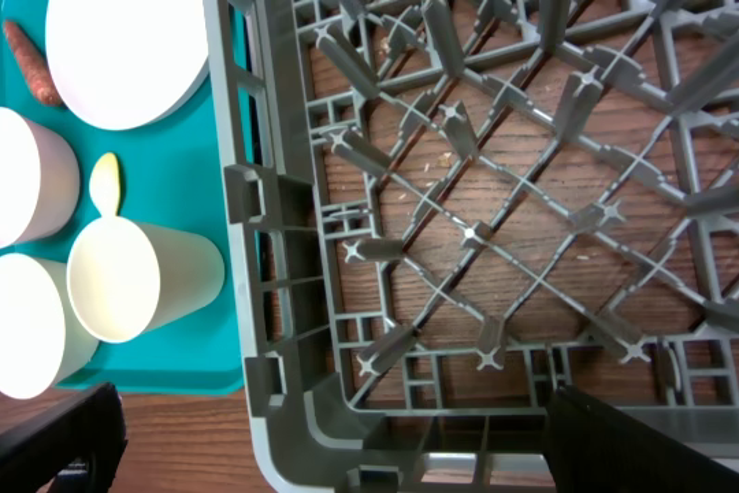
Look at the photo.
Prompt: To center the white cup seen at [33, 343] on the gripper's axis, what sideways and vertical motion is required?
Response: 265 millimeters left, then 169 millimeters down

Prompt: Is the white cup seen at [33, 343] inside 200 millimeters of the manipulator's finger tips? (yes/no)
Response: no

